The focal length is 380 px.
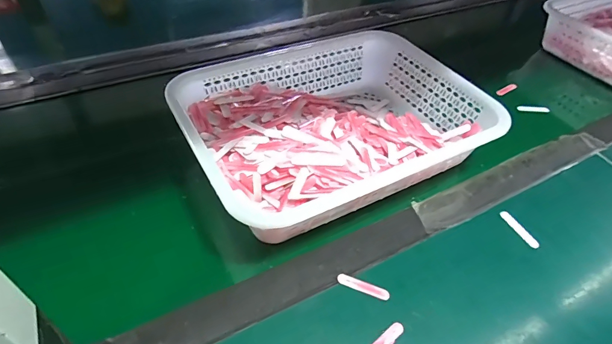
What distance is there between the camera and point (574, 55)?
70.1cm

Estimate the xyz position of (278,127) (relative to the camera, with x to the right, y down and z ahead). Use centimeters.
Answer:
(-3.2, -5.3, 44.4)

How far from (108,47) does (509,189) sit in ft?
3.422

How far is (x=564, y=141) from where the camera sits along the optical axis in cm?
55.2

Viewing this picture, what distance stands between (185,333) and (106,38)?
3.178ft

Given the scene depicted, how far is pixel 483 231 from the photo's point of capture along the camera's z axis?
16.80 inches

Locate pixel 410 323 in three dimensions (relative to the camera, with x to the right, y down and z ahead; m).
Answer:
(0.096, 0.139, 0.347)

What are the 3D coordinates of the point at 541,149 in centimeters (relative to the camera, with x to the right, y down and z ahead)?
(32.5, -3.1, 52.0)

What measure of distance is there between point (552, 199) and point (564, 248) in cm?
6.9

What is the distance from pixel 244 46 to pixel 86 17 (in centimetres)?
57.6

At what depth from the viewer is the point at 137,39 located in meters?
1.066

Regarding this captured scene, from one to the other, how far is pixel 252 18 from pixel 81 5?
0.438m

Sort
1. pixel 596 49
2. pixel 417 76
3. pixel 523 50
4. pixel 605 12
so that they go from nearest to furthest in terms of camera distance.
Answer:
pixel 417 76 → pixel 596 49 → pixel 605 12 → pixel 523 50

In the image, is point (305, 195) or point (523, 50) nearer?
point (305, 195)

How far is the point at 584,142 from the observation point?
21.68 inches

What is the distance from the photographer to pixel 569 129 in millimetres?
732

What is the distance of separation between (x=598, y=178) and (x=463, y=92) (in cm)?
21.4

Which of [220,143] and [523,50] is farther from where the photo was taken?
[523,50]

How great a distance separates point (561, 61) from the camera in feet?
2.405

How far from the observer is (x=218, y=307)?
1.131 feet

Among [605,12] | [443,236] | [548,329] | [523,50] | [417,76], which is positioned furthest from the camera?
[523,50]

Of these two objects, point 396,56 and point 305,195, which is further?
point 396,56

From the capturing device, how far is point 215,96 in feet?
1.630
